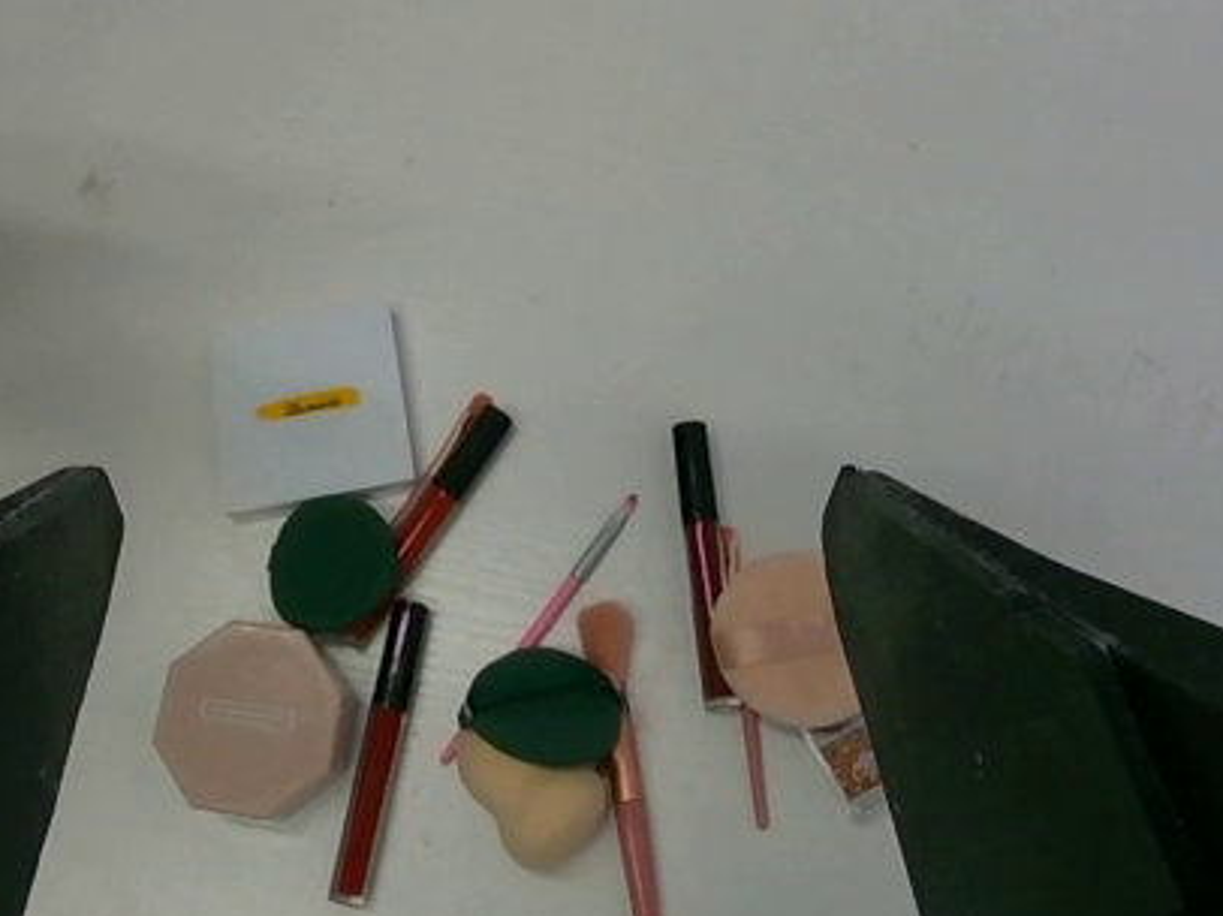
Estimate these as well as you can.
Query: Determine the physical width of the green puff near (543, 706).
Options: 50 mm | 34 mm
Result: 50 mm
Query: the pink compact near (254, 709), width
Options: 30 mm | 138 mm | 298 mm | 64 mm
Result: 64 mm
Query: Distance of the red lipstick near (408, 619) relative to the pink compact near (254, 709)?
Options: 15 mm | 31 mm | 62 mm | 8 mm
Result: 62 mm
